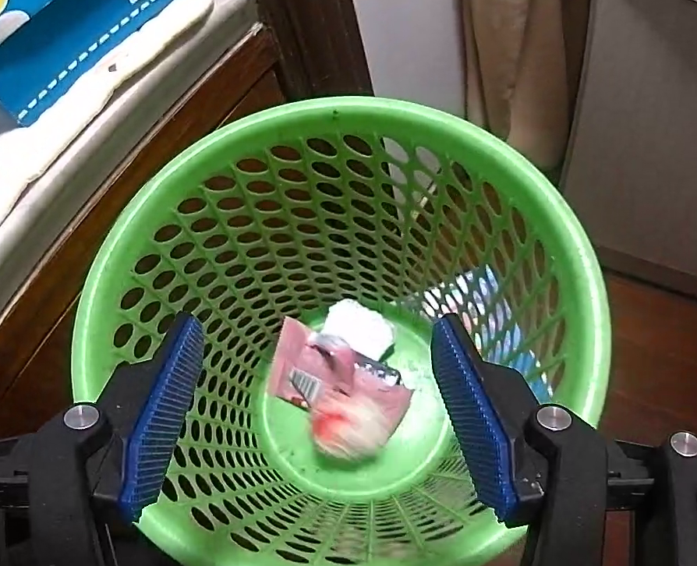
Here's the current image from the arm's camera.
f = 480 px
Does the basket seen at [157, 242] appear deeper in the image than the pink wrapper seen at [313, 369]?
No.

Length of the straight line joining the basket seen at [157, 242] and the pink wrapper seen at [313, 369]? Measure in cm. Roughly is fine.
Roughly 20 cm.

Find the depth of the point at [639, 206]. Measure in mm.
Roughly 563 mm.

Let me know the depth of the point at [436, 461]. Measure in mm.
Roughly 405 mm.

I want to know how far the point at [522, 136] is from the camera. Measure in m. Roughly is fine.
Roughly 0.76 m.

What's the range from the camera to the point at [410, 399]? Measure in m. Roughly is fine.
Roughly 0.41 m.

